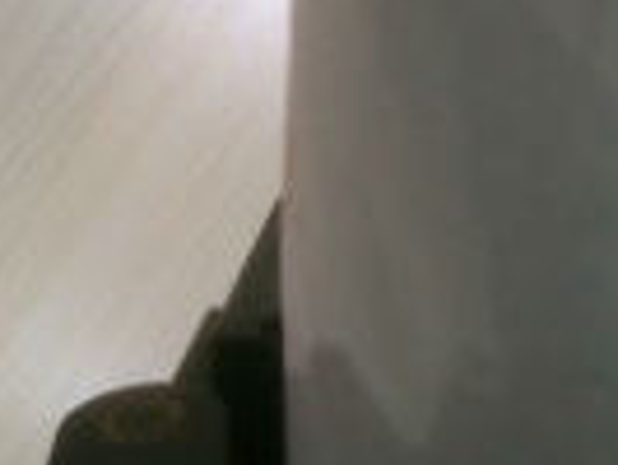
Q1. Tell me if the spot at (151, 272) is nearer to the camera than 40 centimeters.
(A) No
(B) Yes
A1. (B) Yes

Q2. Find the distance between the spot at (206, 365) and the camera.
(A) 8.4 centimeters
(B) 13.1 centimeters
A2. (A) 8.4 centimeters

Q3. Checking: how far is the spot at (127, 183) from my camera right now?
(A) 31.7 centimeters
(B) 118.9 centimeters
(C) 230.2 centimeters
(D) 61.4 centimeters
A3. (A) 31.7 centimeters

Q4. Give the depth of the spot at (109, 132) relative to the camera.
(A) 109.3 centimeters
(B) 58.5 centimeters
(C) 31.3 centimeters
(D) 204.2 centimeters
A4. (C) 31.3 centimeters

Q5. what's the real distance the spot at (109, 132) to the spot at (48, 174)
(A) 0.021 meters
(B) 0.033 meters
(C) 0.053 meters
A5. (A) 0.021 meters

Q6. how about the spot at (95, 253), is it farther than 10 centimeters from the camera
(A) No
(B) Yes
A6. (B) Yes

